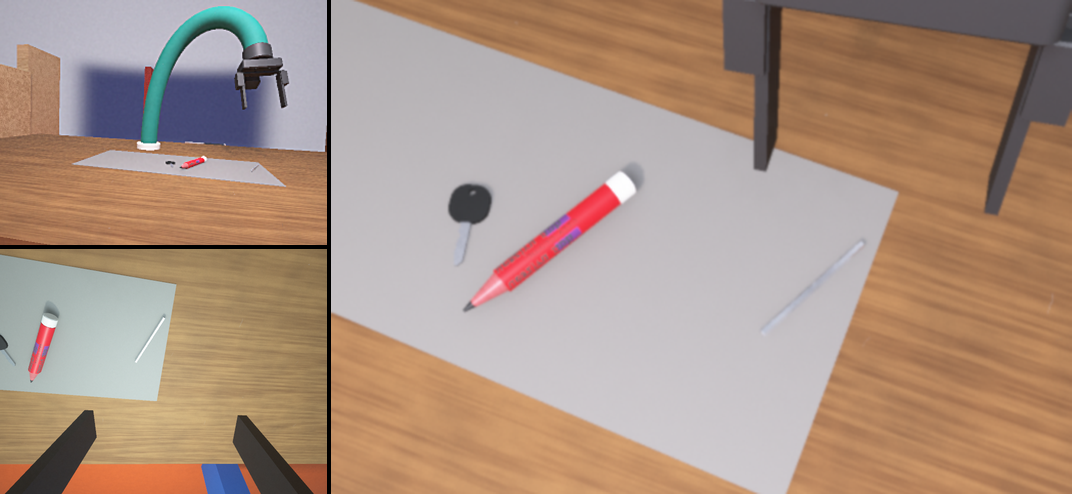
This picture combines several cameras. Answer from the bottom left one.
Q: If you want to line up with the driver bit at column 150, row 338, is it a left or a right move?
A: Left.
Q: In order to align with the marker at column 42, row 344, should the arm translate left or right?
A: Left.
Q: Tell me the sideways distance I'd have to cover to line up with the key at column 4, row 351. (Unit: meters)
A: Left: 0.241 meters.
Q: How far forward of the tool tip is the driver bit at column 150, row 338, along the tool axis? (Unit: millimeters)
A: 145 millimeters.
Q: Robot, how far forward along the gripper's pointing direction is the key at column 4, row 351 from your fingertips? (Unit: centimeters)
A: 13.5 centimeters.
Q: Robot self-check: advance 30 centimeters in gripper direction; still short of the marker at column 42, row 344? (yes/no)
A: No.
